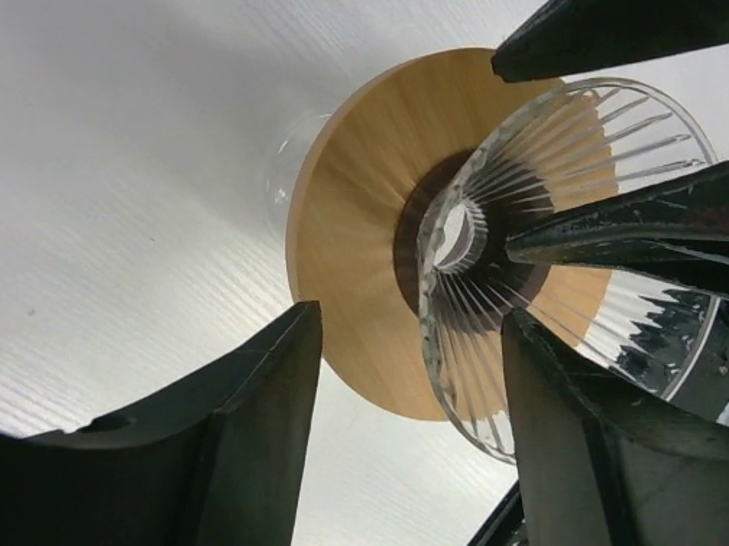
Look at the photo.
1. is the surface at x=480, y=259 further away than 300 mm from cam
No
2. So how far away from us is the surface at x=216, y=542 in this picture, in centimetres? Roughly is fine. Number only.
8
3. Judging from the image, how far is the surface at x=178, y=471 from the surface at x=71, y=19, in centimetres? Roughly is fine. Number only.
25
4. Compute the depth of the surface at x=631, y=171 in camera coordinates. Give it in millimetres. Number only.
172
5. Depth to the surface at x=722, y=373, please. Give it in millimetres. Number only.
460
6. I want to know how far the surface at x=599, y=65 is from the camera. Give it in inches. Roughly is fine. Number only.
6
